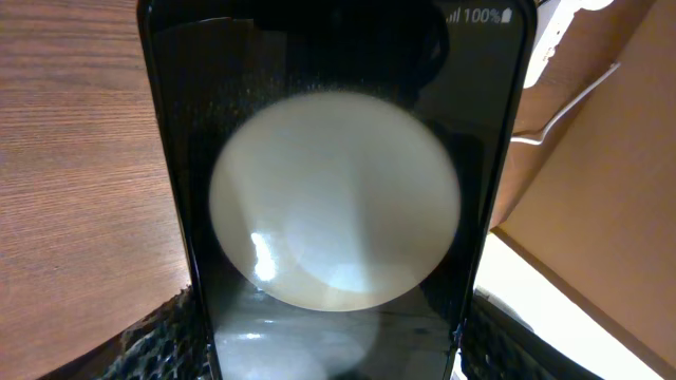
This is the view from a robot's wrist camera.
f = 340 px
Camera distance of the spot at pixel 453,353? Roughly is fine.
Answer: around 95 mm
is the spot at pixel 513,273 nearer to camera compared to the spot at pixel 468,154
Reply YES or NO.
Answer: NO
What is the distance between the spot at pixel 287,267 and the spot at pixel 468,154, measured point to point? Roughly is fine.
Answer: around 47 mm
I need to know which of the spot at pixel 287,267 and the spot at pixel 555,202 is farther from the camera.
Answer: the spot at pixel 555,202
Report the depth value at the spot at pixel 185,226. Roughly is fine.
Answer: around 77 mm
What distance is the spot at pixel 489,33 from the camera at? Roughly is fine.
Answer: around 61 mm
